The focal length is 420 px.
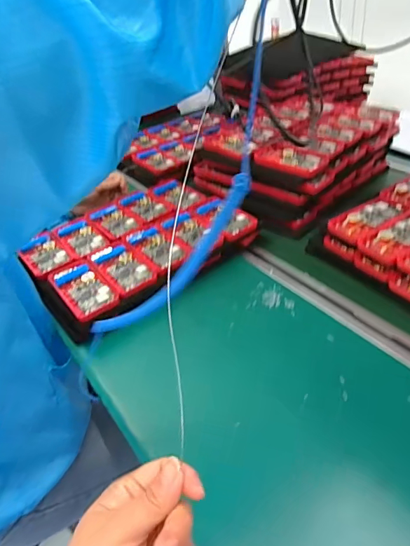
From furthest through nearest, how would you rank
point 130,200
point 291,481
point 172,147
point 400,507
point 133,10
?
1. point 172,147
2. point 130,200
3. point 291,481
4. point 400,507
5. point 133,10

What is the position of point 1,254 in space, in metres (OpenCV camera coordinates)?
(-0.178, -0.016, 0.375)

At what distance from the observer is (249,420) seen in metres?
0.555

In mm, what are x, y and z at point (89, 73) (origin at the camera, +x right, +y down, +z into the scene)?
(-68, -117, 253)

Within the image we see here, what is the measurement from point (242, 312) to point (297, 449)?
0.196 m

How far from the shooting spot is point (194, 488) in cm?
26.8

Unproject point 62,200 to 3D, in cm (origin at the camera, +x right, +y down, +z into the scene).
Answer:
(-11.3, -5.7, 33.9)

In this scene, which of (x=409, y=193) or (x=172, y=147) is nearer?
(x=409, y=193)

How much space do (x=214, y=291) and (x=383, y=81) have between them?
205.6 cm

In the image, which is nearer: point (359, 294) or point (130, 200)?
point (359, 294)

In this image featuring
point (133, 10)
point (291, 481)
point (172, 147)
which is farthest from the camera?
point (172, 147)

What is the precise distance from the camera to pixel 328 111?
91.2 centimetres

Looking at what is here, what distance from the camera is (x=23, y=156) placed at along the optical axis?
0.300 m

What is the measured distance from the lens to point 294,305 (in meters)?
0.598

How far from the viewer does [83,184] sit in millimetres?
325

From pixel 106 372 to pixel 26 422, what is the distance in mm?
111

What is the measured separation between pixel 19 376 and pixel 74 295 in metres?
0.143

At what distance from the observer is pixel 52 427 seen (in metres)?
0.565

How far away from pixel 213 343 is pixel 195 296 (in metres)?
0.078

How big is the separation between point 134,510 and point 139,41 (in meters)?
0.283

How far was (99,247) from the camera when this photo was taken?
704mm

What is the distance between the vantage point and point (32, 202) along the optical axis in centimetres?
33.9

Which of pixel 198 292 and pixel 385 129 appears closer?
pixel 198 292
